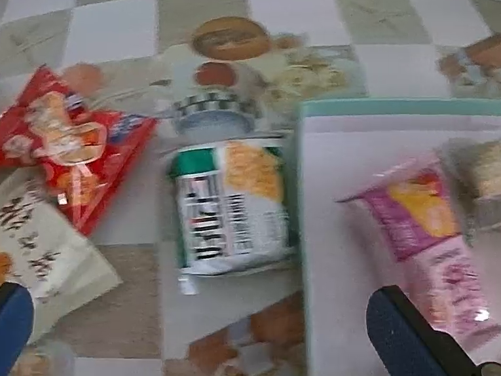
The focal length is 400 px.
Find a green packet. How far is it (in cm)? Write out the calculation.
Location: (230, 204)
Opposite edges: (223, 141), (238, 272)
Apparent span = sqrt((238 - 223)^2 + (272 - 141)^2) = 132 px
Real span: about 6.4 cm
Depth = focal length * real span / apparent span = 400 * 6.4 / 132 = 19.4 cm
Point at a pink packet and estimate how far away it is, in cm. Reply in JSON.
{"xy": [409, 207], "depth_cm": 17.0}
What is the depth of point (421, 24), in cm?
25.9
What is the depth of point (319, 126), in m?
0.221
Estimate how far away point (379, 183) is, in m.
0.187
